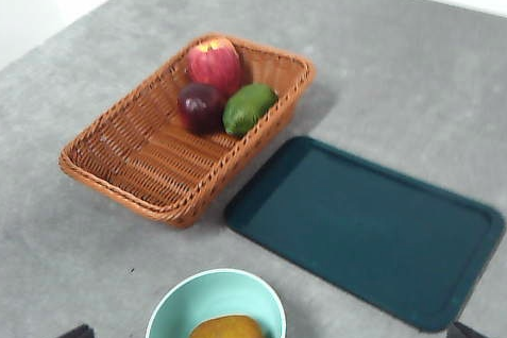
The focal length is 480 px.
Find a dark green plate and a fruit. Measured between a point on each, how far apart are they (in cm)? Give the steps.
Dark green plate: at (396, 240), depth ~ 49.5 cm
Fruit: at (213, 60), depth ~ 61.0 cm
Gap in the image plane ~ 30.4 cm
Depth gap = 61.0 - 49.5 = 11.5 cm
Straight-line distance = sqrt(gap in the image plane**2 + depth gap**2) = sqrt(30.4**2 + 11.5**2) = 32.5 cm
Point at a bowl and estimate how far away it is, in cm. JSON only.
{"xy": [215, 293], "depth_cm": 45.7}
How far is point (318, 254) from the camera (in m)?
0.498
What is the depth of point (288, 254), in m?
0.503
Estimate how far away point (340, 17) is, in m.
0.763
